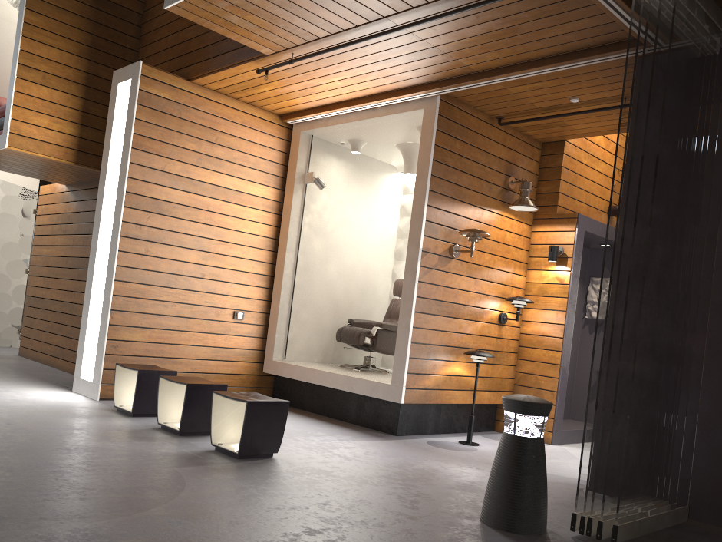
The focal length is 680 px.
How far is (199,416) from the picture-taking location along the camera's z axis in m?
4.94

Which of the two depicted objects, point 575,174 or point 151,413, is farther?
point 575,174

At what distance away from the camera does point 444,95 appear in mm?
6070

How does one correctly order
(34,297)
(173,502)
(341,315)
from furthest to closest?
1. (34,297)
2. (341,315)
3. (173,502)

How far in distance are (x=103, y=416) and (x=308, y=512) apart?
2.64m

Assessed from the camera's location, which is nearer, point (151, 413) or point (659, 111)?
point (659, 111)

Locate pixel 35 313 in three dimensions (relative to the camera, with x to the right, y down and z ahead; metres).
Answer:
(-4.16, 0.55, 8.72)

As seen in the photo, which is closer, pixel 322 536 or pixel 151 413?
pixel 322 536

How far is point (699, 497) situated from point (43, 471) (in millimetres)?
3842

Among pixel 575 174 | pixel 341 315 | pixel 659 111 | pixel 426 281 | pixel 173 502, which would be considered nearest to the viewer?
pixel 173 502

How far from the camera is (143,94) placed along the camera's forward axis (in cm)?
629

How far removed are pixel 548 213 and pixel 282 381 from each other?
3.31 m

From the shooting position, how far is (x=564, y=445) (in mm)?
6675

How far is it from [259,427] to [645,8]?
10.9ft

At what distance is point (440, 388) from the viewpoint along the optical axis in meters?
6.17

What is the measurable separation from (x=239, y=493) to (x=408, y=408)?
2.80 metres

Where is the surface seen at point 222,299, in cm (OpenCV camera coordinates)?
(-141, 29, 692)

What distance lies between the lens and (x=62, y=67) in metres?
6.95

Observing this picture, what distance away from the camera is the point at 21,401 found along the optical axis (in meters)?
5.52

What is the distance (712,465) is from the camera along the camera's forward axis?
13.5ft

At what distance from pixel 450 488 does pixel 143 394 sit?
8.66 ft

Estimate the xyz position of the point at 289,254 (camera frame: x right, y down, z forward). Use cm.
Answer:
(-76, -17, 727)

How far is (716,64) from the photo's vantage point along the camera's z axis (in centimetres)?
395
